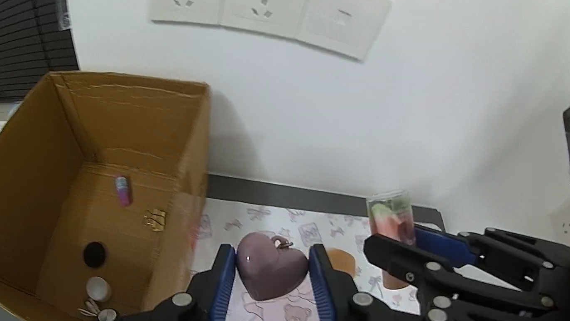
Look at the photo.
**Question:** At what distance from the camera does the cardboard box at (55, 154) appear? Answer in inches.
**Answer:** Approx. 11.5 inches

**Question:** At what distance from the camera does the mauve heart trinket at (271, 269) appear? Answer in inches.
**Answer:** Approx. 4.6 inches

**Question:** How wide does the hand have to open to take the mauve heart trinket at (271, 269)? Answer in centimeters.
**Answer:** Approx. 3.1 centimeters

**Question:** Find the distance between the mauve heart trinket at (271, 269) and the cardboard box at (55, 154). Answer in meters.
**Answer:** Approx. 0.395 meters

